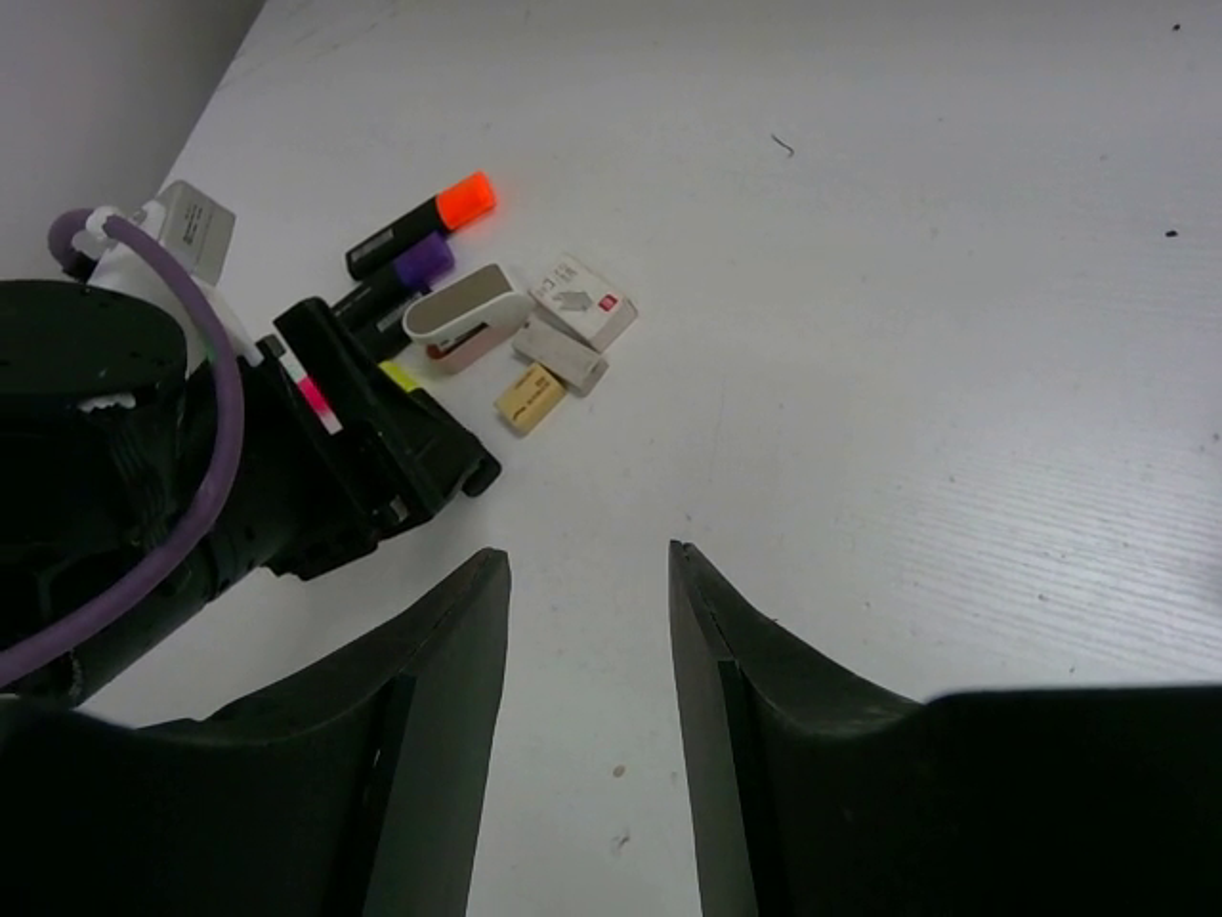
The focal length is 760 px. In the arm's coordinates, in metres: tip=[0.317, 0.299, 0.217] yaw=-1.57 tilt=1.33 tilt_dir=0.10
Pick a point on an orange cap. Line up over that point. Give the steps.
Orange cap: at (464, 201)
Going straight down, the gripper lands at: (770, 691)
Gap right in the image ~ -0.150 m
Gap up in the image ~ 0.287 m
Image right, in the arm's axes = (cos(yaw), sin(yaw)) = (cos(-1.57), sin(-1.57)) = (0.001, -1.000)
Image up, in the arm's axes = (-sin(yaw), cos(yaw)) = (1.000, 0.001)
Move = gap right * image right + gap up * image up = -0.150 * (0.001, -1.000) + 0.287 * (1.000, 0.001) = (0.287, 0.150) m
Target = tip + move = (0.317, 0.299) + (0.287, 0.150) = (0.604, 0.449) m
Length of the move = sqrt(0.287**2 + 0.150**2) = 0.324 m
Lined up to begin with (within 0.02 m)? 0.324 >= 0.02, so no
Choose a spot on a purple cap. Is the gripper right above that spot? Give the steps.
Purple cap: at (430, 258)
Going straight down, the gripper lands at: (770, 691)
Gap right in the image ~ -0.172 m
Gap up in the image ~ 0.253 m
Image right, in the arm's axes = (cos(yaw), sin(yaw)) = (cos(-1.57), sin(-1.57)) = (0.001, -1.000)
Image up, in the arm's axes = (-sin(yaw), cos(yaw)) = (1.000, 0.001)
Move = gap right * image right + gap up * image up = -0.172 * (0.001, -1.000) + 0.253 * (1.000, 0.001) = (0.253, 0.172) m
Target = tip + move = (0.317, 0.299) + (0.253, 0.172) = (0.570, 0.471) m
Length of the move = sqrt(0.253**2 + 0.172**2) = 0.306 m
Lined up (within 0.02 m)? 0.306 >= 0.02, so no
